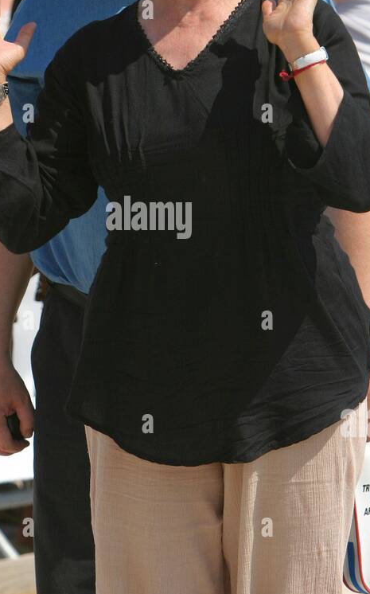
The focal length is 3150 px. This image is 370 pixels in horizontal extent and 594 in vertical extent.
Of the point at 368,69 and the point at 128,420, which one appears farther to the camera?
the point at 368,69

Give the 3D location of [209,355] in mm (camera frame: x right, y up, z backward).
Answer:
(42, -100, -5374)

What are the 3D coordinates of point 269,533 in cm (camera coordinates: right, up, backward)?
(15, -41, -544)

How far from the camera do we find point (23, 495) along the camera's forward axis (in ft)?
35.1

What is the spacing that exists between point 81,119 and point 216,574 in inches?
33.5

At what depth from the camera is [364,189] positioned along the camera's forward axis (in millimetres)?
5236

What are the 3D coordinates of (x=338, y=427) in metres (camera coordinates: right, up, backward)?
(0.27, -0.23, -5.50)

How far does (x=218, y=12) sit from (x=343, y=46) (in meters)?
0.23

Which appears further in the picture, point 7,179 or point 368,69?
point 368,69

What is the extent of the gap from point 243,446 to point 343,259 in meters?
0.50

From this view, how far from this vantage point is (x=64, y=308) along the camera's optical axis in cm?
675

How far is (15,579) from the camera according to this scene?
9.91 meters

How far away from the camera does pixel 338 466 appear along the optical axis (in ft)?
18.1

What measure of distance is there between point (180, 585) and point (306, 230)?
0.66 meters

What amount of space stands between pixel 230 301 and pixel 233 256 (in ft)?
0.25

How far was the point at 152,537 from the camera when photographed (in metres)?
5.51

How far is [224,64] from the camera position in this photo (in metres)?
5.41

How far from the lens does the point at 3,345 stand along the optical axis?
6529 mm

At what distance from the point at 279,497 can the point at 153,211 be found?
54 centimetres

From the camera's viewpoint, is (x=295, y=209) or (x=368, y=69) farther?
(x=368, y=69)

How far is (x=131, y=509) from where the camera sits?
18.2 ft
